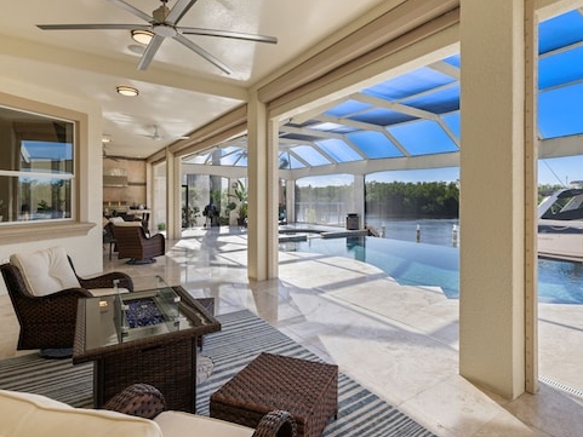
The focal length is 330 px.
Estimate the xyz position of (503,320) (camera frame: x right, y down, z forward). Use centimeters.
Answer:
(159, 76, 230)

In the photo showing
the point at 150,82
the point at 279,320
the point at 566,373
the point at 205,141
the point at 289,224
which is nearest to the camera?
the point at 566,373

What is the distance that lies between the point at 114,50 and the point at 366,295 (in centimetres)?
481

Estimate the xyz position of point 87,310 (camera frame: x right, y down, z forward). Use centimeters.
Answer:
(-153, 70, 272)

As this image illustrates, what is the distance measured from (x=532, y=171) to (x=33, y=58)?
5.73 metres

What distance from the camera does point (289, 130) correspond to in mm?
10283

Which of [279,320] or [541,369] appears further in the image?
[279,320]

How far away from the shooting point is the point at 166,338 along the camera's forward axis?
7.15 feet

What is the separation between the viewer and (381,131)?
10459 millimetres

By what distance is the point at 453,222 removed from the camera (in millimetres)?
12116

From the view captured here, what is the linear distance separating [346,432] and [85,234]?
6247 millimetres

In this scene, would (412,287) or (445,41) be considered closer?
(445,41)

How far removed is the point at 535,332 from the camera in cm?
231

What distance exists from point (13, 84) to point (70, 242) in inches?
106

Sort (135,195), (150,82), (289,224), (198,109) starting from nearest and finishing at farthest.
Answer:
1. (150,82)
2. (198,109)
3. (135,195)
4. (289,224)

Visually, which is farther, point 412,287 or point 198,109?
point 198,109

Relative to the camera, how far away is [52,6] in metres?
3.54

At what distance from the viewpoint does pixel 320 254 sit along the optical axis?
8.63 meters

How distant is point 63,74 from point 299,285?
15.2 feet

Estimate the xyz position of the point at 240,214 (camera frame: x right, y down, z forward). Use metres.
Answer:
(-2.45, -0.21, 16.88)

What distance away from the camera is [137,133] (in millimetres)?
9153

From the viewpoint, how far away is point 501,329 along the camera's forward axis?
7.61 feet

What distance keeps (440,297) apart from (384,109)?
5654mm
